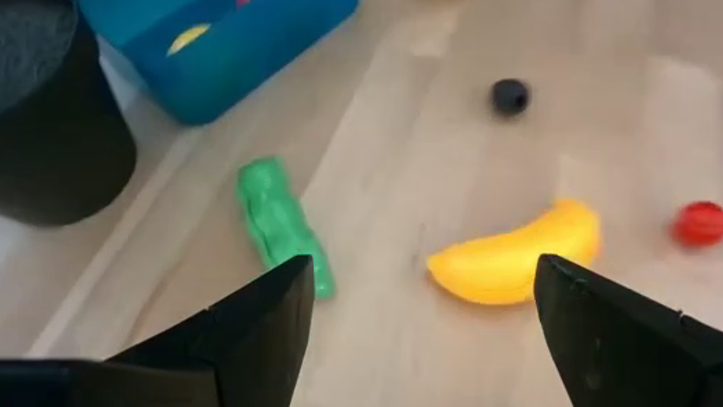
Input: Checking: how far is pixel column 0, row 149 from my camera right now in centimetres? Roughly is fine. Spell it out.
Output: nineteen centimetres
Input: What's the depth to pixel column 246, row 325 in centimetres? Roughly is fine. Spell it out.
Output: seven centimetres
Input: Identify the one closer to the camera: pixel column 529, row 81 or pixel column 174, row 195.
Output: pixel column 174, row 195
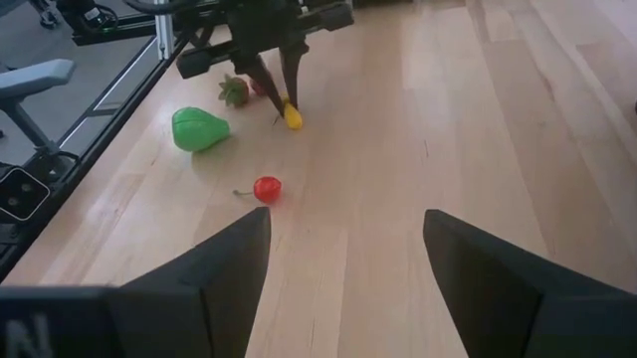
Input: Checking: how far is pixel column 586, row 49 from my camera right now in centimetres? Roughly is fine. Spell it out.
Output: thirty-five centimetres
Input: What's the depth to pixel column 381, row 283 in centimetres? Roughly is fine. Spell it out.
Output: twenty-three centimetres
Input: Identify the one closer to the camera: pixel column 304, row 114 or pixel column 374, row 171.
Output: pixel column 374, row 171
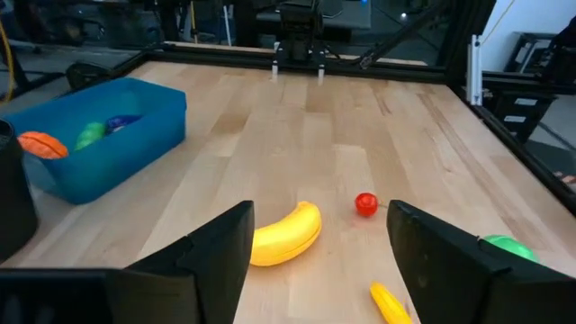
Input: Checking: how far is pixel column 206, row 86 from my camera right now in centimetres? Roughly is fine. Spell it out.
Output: fifty-nine centimetres
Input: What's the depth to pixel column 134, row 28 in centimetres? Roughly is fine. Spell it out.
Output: three hundred twenty-five centimetres
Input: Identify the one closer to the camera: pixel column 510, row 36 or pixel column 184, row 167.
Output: pixel column 184, row 167
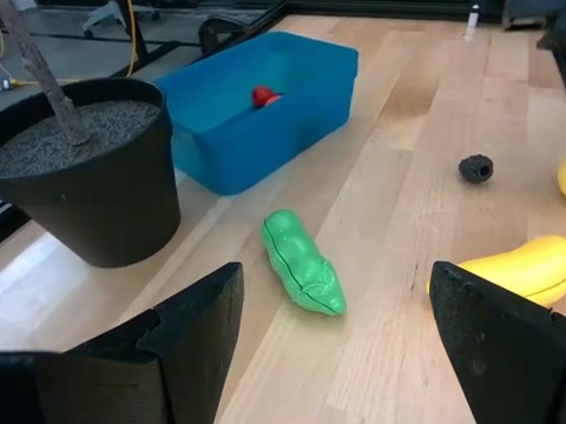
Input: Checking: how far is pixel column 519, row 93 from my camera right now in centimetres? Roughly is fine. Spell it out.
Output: forty centimetres
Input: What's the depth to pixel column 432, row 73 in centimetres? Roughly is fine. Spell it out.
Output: forty-five centimetres
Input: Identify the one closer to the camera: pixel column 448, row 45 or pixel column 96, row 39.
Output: pixel column 448, row 45
